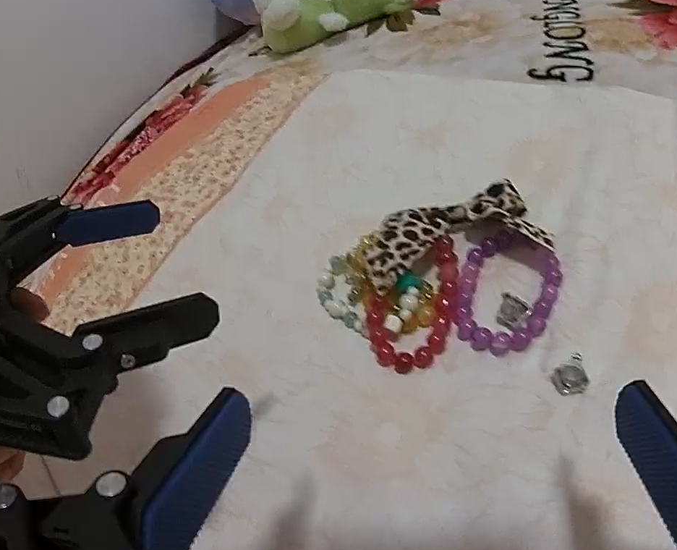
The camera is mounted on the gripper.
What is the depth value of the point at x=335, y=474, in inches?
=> 7.3 in
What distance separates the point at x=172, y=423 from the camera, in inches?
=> 9.6 in
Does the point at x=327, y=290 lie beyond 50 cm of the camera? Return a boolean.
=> false
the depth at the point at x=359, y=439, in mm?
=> 194 mm
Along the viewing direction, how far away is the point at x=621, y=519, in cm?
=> 12.1 cm
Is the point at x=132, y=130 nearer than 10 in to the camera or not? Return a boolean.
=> false
